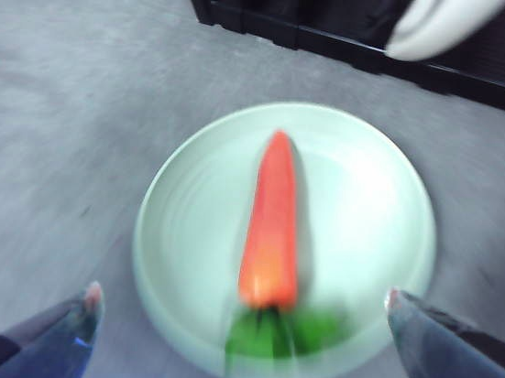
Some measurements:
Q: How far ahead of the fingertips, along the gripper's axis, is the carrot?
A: Approx. 13.3 cm
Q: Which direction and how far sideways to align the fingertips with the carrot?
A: Right by 1.7 cm
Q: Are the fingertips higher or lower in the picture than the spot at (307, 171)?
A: Lower
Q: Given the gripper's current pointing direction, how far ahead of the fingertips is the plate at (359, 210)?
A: Approx. 15.8 cm
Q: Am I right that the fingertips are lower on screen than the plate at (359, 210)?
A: Yes
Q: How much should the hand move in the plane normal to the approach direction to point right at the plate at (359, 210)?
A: Right by 8.0 cm, down by 2.8 cm
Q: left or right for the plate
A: Right
